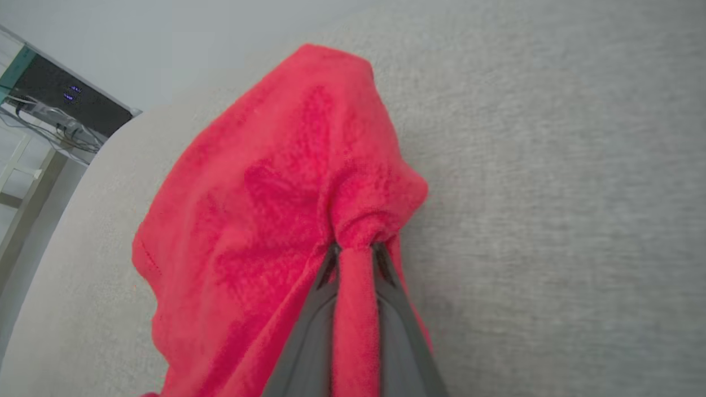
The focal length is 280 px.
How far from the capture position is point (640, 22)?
121 mm

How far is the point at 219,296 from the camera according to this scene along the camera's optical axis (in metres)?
0.105

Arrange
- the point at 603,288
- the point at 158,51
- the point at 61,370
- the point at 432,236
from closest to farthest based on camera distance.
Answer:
the point at 603,288 → the point at 432,236 → the point at 61,370 → the point at 158,51

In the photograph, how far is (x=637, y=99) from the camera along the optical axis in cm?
10.6

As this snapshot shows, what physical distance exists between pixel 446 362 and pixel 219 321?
0.088 m

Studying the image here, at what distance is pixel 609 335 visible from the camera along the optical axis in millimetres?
79

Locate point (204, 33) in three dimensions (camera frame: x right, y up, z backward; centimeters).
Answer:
(-33.3, 36.8, -64.0)

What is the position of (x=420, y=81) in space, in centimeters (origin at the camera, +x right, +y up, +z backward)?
(3.9, 6.8, -16.8)

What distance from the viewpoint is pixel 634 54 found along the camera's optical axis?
0.379 feet

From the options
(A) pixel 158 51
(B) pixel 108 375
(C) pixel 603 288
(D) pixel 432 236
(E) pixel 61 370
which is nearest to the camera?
(C) pixel 603 288

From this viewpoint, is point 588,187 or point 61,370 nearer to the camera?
point 588,187

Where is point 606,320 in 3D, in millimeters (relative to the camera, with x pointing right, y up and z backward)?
(79, -38, -81)

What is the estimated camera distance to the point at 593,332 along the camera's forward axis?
8.1cm

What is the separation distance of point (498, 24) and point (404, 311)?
0.172 metres

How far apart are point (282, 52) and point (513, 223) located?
0.907 feet

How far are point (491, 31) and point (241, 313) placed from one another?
0.630ft

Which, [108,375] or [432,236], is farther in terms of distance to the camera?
[108,375]

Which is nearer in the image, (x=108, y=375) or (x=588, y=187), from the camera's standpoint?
(x=588, y=187)

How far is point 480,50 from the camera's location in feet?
0.517

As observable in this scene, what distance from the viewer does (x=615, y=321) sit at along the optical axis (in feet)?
0.262

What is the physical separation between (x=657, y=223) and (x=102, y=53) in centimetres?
104.8

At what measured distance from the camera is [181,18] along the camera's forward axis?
0.614 m

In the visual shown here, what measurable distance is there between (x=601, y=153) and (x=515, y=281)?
58mm
